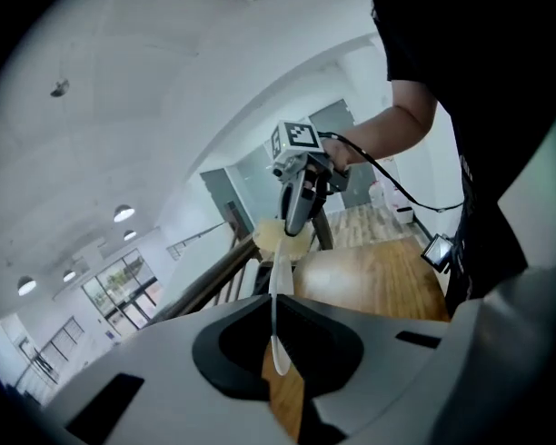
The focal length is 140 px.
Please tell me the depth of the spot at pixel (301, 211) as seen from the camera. 8.4 in
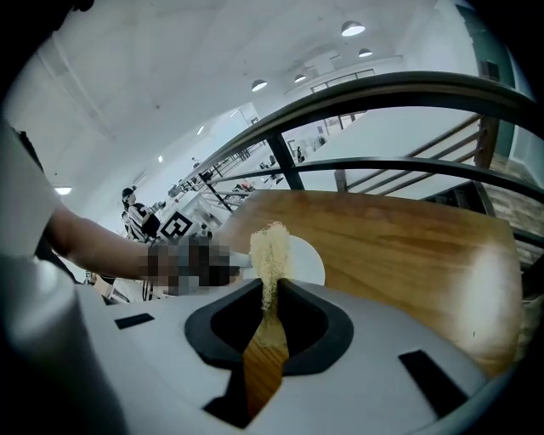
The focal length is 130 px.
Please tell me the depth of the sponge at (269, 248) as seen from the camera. 4.2 in
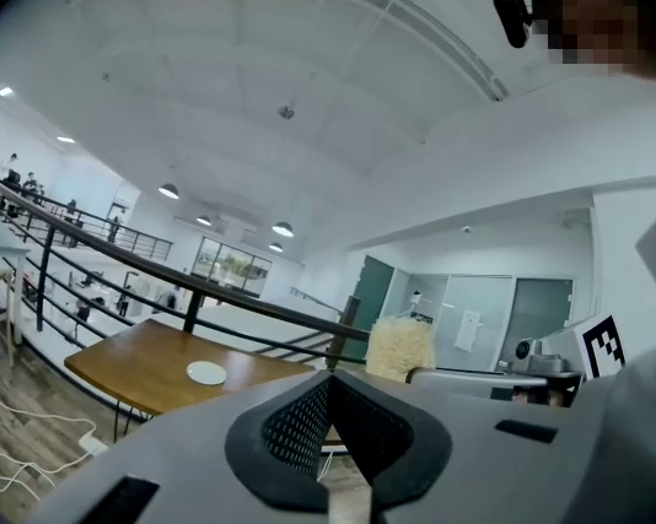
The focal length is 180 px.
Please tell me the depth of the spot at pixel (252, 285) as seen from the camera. 259.5 in
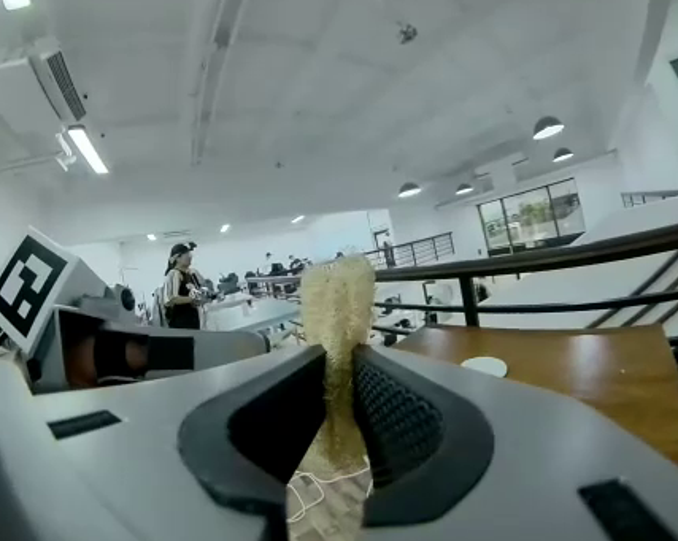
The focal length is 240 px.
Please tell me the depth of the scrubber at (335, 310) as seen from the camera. 4.4 in
